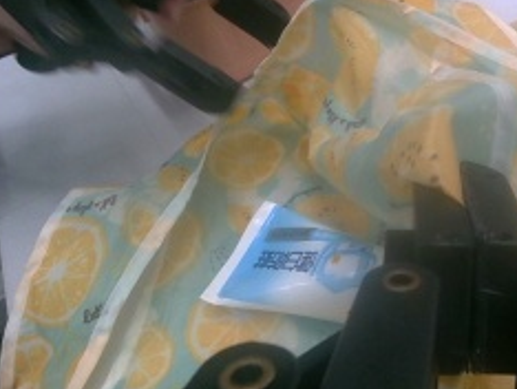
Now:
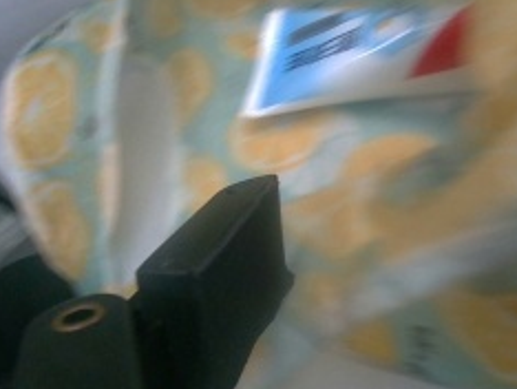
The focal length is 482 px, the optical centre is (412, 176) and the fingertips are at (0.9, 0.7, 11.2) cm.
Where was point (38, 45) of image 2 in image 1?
[83, 208]
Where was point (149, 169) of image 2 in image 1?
[114, 341]
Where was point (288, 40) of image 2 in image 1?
[268, 234]
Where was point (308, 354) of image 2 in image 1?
out of view
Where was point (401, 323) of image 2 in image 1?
out of view
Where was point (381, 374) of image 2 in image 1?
out of view
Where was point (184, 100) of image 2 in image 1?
[171, 261]
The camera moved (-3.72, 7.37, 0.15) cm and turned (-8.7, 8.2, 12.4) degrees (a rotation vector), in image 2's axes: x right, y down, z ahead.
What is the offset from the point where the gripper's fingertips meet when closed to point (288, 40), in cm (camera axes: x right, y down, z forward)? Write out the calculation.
Same point in image 1: (268, 234)
Lens distortion: small
Corrected for the turn = (268, 234) rotated by (8.7, -8.2, -12.4) degrees = (200, 201)
Shift in y = 201 − 40 = 161 px
Pixels from centre = 201 − 176 = 25 px
Depth = (focal length × move down − pixels from centre × move ahead) ÷ shift = (482 × 7.37 − 25 × 0.15) ÷ 161 = (3552.34 − 3.75) ÷ 161 = 3548.59 ÷ 161 = 22.0 cm
Right of the camera = (x − centre x) × depth ÷ focal length = (288 − 412) × 22.0 ÷ 482 = -5.7 cm
Down from the camera = (y − centre y) × depth ÷ focal length = (40 − 176) × 22.0 ÷ 482 = -6.2 cm
From the fingertips = (right, down, depth) − fingertips = (-5.7, -6.2, 22.0) − (0.9, 0.7, 11.2) = (-6.6, -6.9, 10.8) cm
Between the fingers? no
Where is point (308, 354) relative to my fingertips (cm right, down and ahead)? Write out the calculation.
Same point in image 1: out of view, so can't triangulate
Depth ≈ 16.8 cm
Right of the camera = (x − centre x) × depth ÷ focal length = (308 − 412) × 16.8 ÷ 482 = -3.6 cm
Down from the camera = (y − centre y) × depth ÷ focal length = (354 − 176) × 16.8 ÷ 482 = 6.2 cm
From the fingertips = (right, down, depth) − fingertips = (-3.6, 6.2, 16.8) − (0.9, 0.7, 11.2) = (-4.5, 5.5, 5.6) cm
Between the fingers? no
